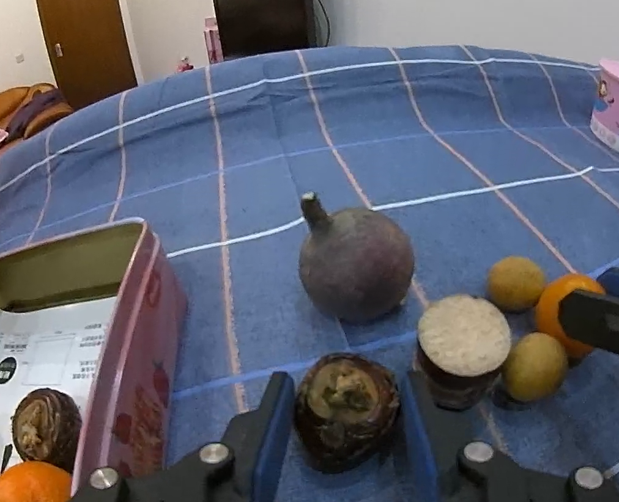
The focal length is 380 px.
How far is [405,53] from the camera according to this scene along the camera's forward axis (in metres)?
0.33

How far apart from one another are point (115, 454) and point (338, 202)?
0.18m

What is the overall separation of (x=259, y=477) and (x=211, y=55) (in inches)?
96.33

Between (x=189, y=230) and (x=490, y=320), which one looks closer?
(x=490, y=320)

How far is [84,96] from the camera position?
3.28 m

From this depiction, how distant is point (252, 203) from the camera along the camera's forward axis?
0.24m

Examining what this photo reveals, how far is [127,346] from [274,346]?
63 millimetres

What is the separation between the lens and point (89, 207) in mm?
274

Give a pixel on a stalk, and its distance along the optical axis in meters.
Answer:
(356,271), 0.137 meters

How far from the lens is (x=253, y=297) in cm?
17.8

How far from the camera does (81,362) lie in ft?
0.52

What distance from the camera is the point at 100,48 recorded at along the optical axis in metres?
3.15

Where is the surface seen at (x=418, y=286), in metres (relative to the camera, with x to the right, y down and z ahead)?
(0.052, 0.016, 0.172)

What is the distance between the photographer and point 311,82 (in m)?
0.32

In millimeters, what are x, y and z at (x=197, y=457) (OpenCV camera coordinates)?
(-27, 46, 73)

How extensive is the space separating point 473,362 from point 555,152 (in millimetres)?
257

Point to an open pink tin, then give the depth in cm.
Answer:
[137,347], 12.4 cm
